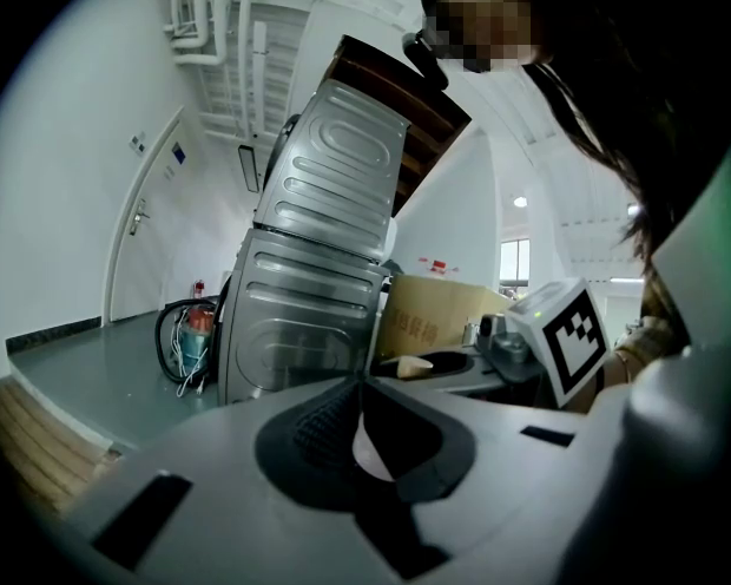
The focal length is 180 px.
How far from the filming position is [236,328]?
0.455 meters

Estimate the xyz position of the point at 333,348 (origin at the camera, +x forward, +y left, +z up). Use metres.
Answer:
(0.590, 0.111, -0.193)

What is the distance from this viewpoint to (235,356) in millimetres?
452

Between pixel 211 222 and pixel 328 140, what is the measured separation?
11.643 ft

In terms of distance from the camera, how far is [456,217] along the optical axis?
1.323 metres

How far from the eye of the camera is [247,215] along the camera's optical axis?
11.970ft

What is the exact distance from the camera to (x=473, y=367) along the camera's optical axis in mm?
122

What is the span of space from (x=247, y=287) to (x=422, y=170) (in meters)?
1.888

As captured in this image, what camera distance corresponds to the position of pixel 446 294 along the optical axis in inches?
26.05

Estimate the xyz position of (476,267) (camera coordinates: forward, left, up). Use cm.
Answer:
(110.4, -76.4, 17.2)

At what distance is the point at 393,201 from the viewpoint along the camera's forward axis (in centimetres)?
67.4

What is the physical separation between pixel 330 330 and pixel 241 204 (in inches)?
170.42

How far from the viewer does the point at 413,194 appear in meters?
1.752

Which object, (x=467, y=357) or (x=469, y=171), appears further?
(x=469, y=171)

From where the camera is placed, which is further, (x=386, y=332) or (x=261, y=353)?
(x=386, y=332)

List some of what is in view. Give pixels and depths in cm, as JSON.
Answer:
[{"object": "cardboard box", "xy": [440, 320], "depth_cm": 65.9}]

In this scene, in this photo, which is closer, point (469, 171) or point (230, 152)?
point (469, 171)

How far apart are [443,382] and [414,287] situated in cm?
74.3
